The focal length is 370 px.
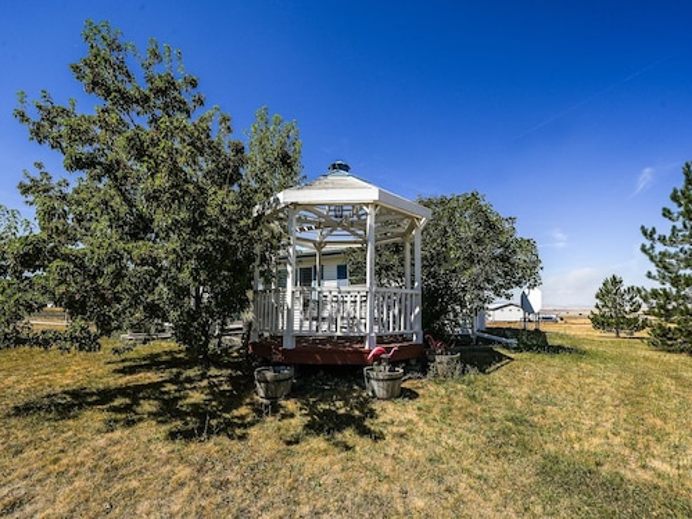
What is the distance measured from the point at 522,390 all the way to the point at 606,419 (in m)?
1.55

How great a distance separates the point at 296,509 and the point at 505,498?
7.36ft

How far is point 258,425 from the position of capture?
18.8 ft

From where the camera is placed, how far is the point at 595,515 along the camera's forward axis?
3662mm

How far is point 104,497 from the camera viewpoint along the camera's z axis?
3.88 m

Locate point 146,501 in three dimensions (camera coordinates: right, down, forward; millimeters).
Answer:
(-2069, 2509, 3794)

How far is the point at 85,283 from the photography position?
5683 mm

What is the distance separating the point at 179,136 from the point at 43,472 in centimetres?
558

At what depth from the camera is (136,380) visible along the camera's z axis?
8.15 meters

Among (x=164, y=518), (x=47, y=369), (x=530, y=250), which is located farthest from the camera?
(x=530, y=250)

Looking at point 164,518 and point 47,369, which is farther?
point 47,369

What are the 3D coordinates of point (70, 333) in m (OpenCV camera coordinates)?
(-4.48, 1.21, 5.95)

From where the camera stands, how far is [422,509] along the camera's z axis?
3.74 metres

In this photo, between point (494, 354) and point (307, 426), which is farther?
point (494, 354)

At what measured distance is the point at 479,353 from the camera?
1104 centimetres

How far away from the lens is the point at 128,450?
4.88m

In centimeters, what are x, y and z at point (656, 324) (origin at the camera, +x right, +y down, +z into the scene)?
(1273, 265, 1496)

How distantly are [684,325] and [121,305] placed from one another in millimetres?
18191

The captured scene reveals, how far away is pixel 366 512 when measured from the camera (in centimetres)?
368

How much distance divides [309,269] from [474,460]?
13.3 metres

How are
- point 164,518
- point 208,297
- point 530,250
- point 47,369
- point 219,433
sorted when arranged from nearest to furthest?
point 164,518 → point 219,433 → point 208,297 → point 47,369 → point 530,250

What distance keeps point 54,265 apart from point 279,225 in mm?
4866

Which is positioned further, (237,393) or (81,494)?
(237,393)
